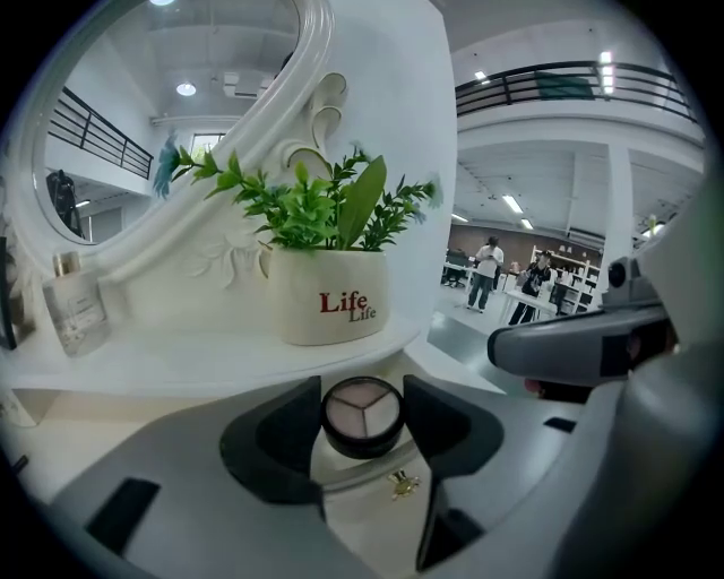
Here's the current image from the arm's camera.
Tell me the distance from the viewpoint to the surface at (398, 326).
18.6 cm
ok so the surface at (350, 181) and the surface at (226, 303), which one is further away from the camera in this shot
the surface at (226, 303)
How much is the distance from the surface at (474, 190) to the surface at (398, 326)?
481.9 cm
